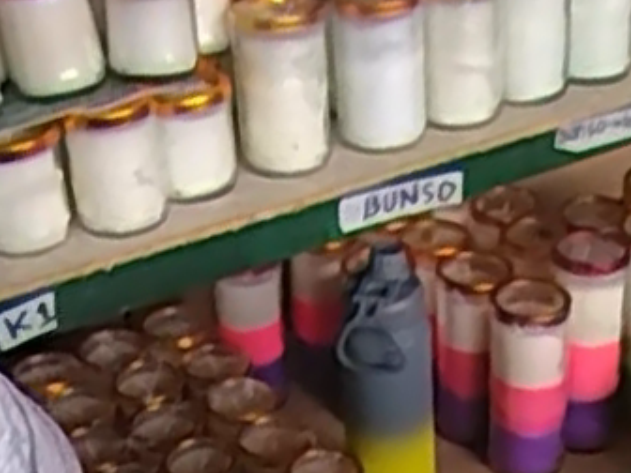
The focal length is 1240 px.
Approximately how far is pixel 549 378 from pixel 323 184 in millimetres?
395

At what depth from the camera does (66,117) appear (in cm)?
78.9

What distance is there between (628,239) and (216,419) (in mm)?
438

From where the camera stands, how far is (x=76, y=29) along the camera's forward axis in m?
0.809

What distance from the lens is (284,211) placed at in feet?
2.797

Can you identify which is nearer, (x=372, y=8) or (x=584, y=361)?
(x=372, y=8)

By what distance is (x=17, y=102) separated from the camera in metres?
0.810

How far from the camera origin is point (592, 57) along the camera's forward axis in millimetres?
1023

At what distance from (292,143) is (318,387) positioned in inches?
21.21

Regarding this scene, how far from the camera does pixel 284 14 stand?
874mm

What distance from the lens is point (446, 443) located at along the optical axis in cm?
125.7

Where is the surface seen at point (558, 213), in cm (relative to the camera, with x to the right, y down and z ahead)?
(27.1, -2.6, 138.6)

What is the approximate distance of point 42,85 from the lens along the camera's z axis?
80.5 centimetres

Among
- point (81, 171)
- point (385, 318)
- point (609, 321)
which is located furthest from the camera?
point (609, 321)

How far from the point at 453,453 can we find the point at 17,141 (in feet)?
2.132

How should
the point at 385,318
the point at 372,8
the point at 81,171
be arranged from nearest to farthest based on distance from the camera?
the point at 81,171
the point at 372,8
the point at 385,318

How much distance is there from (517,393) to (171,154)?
0.472 metres

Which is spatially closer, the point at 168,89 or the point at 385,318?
the point at 168,89

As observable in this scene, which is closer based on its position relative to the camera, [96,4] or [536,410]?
[96,4]

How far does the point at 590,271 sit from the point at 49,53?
1.889 feet

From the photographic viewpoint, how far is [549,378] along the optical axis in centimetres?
116.0

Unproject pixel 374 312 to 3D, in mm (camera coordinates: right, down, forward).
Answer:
(50, 64, 1044)

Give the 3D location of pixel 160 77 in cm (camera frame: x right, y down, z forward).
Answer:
(-10.2, -10.4, 81.2)
